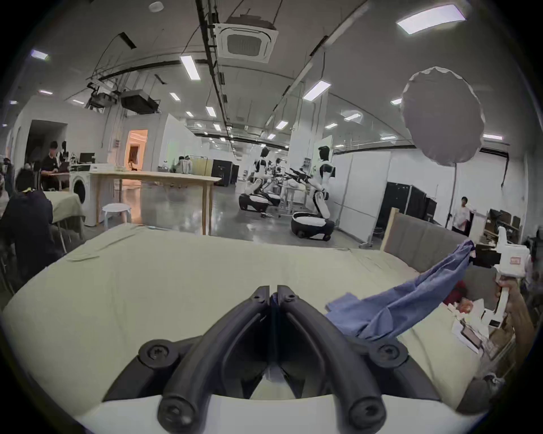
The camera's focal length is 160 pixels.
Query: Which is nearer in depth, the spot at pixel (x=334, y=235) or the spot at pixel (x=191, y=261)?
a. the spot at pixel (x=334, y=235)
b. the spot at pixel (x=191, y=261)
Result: b. the spot at pixel (x=191, y=261)
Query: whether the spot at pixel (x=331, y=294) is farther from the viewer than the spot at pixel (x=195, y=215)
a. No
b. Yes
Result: a. No
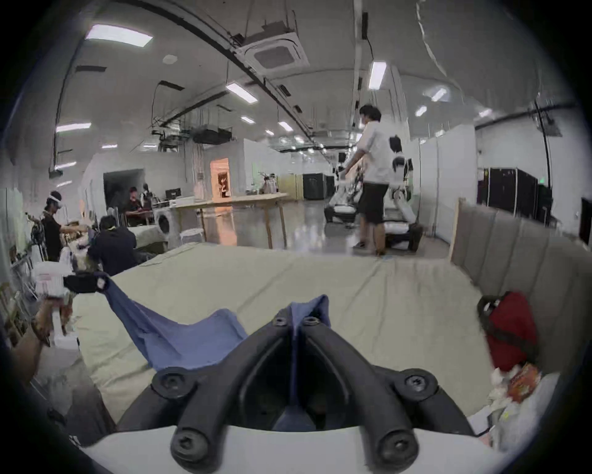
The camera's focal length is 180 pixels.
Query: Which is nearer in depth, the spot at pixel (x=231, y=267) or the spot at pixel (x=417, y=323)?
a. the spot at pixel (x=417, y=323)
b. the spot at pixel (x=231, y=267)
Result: a. the spot at pixel (x=417, y=323)
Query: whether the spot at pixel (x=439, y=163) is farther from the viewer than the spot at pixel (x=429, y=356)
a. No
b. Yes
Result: b. Yes
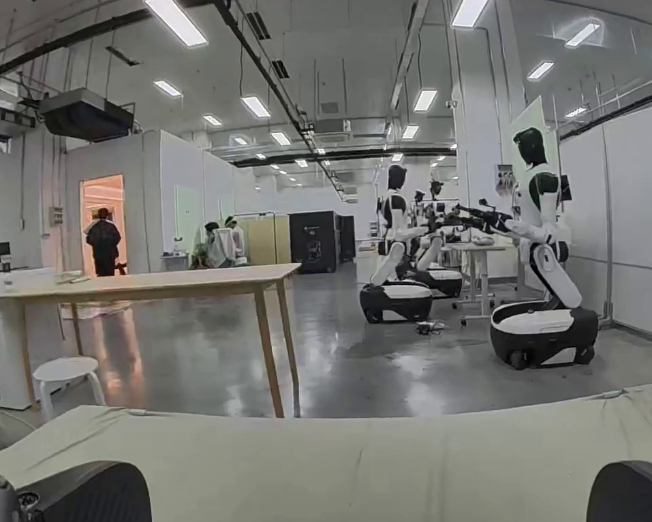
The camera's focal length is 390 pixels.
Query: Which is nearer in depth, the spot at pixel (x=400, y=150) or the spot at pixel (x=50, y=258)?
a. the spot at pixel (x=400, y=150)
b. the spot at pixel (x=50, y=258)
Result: b. the spot at pixel (x=50, y=258)
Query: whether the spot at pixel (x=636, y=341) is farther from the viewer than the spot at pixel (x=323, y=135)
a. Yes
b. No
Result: b. No
